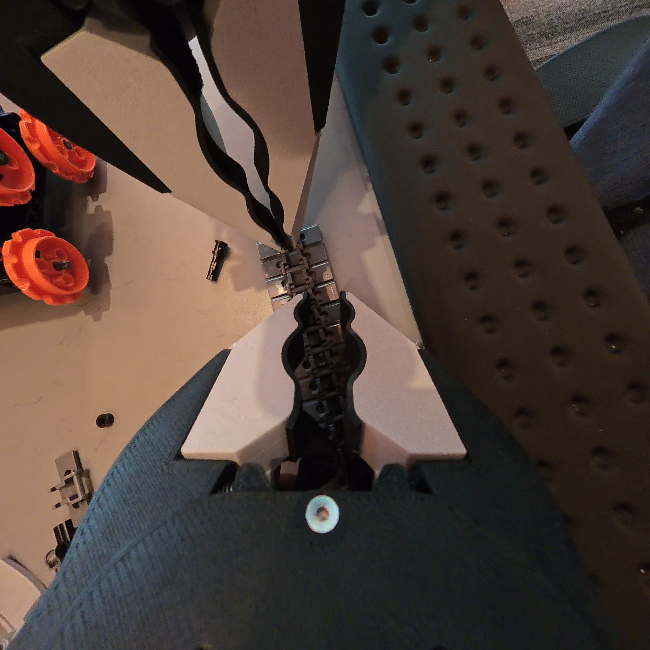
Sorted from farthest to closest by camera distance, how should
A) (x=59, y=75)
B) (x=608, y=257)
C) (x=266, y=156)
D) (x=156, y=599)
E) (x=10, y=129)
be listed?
1. (x=10, y=129)
2. (x=608, y=257)
3. (x=266, y=156)
4. (x=59, y=75)
5. (x=156, y=599)

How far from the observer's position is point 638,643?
101 mm

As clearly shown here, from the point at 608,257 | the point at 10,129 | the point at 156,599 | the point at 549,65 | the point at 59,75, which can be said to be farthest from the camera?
the point at 549,65

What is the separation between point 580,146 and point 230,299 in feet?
0.750

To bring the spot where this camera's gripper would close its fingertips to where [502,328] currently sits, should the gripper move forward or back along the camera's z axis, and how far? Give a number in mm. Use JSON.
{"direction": "back", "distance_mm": 26}

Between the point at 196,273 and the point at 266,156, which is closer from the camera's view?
the point at 266,156

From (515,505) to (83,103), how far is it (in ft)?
0.453

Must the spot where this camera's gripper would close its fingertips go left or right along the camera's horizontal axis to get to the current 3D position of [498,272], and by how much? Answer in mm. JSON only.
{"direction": "right", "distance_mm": 82}

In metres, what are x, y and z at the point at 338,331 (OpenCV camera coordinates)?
(0.007, 0.004, 0.151)

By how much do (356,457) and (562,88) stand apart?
1.515ft

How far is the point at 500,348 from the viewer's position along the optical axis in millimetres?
124

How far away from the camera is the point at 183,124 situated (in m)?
0.081

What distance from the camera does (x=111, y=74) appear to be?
0.068 m

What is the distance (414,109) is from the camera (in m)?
0.147

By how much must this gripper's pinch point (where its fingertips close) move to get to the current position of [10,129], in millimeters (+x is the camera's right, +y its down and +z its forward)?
(-184, -99, 8)

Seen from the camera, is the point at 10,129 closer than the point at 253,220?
No

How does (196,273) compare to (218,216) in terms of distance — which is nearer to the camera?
(218,216)

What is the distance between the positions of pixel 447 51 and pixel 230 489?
22.6cm

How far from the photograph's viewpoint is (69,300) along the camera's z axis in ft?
0.503

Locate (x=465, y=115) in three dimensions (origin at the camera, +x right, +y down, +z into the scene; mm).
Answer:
(75, -111, 145)

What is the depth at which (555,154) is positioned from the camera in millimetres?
137

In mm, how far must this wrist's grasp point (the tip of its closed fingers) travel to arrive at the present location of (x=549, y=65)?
427

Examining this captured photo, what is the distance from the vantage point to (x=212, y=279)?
0.161 meters

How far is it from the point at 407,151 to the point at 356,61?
68 mm

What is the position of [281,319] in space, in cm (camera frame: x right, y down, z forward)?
(-1.7, -0.2, 11.1)

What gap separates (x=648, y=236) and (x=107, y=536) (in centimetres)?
24.2

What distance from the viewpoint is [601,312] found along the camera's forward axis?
0.122 metres
